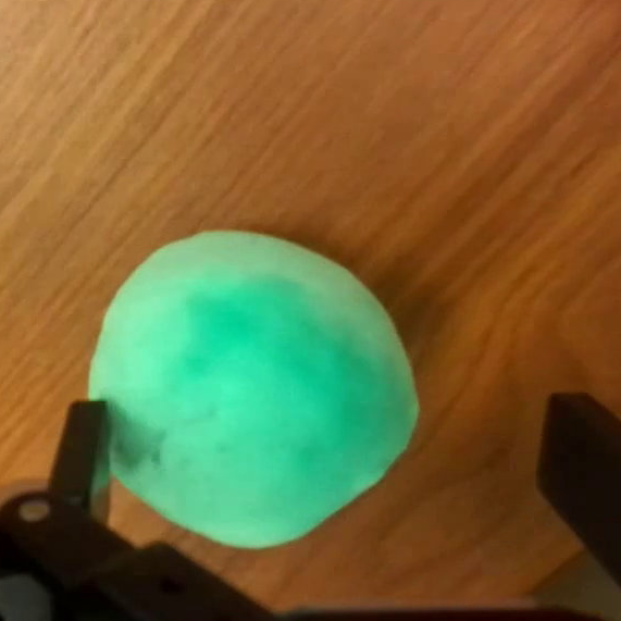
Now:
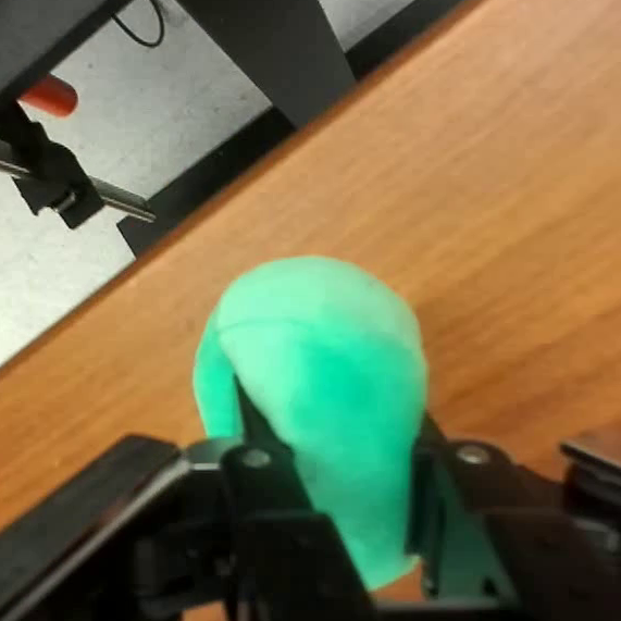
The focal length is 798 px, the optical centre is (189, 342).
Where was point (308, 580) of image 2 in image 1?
on the gripper
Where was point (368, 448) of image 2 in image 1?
moved
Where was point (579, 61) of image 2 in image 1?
out of view
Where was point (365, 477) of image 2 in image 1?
moved
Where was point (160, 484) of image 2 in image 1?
on the gripper
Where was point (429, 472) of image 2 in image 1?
on the gripper
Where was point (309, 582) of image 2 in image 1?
on the gripper
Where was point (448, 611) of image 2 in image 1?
on the gripper
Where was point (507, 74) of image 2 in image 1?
out of view
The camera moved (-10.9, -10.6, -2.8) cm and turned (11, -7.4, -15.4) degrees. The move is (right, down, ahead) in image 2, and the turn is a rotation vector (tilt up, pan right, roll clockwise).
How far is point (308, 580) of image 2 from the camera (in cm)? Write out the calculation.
Match in image 1: it moves with the camera, so can't triangulate
Estimated depth ≈ 9.2 cm
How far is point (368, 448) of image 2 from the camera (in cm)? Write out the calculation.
Match in image 1: it moved, so can't triangulate
Estimated depth ≈ 14.2 cm
